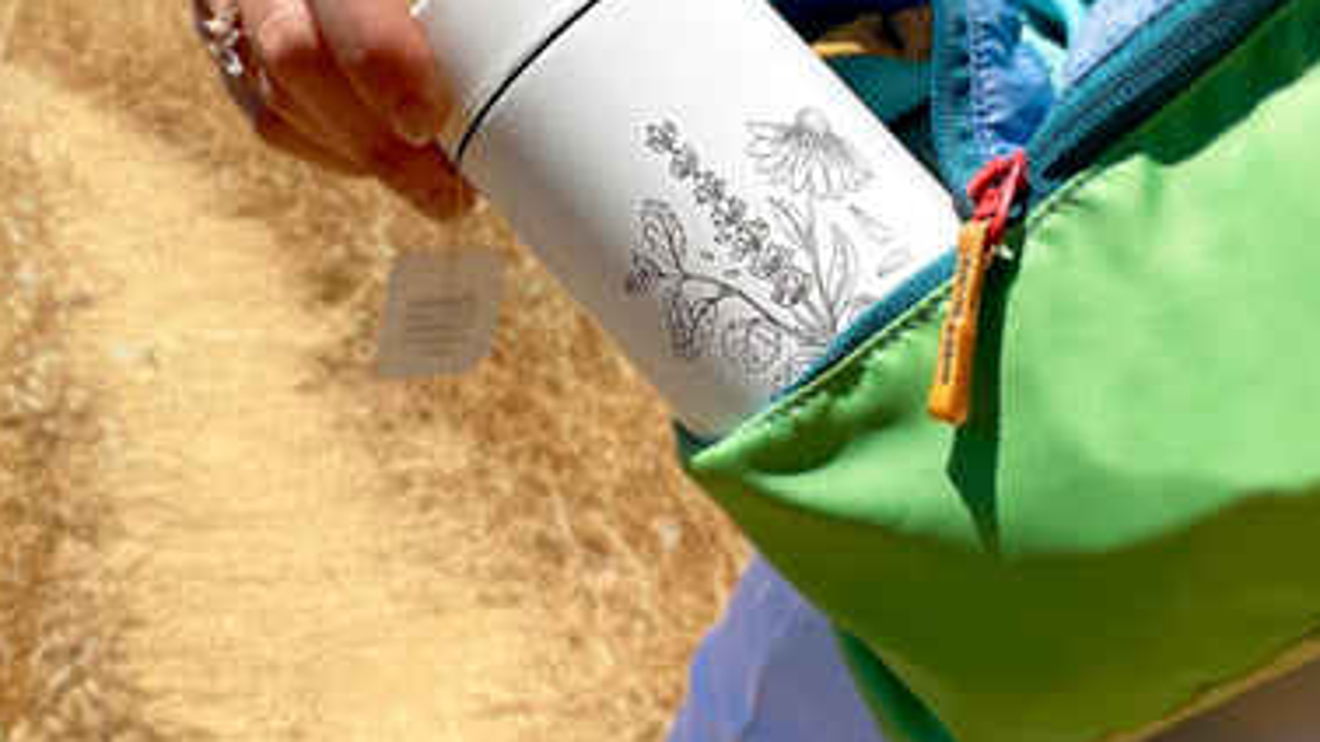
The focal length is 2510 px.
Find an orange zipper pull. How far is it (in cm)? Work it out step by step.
Position in the image: (971, 281)
Opposite edges: (940, 418), (1017, 148)
Span in pixels = √((1017 - 940)² + (418 - 148)²) = 281 px
Actual span ≈ 5.5 cm
Depth = focal length × actual span / span in pixels = 2510 × 5.5 / 281 = 49.1 cm
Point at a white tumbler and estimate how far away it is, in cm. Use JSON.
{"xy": [670, 141], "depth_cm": 51.6}
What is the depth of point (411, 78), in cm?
53.5
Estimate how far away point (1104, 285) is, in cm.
48.6
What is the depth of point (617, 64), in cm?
51.7
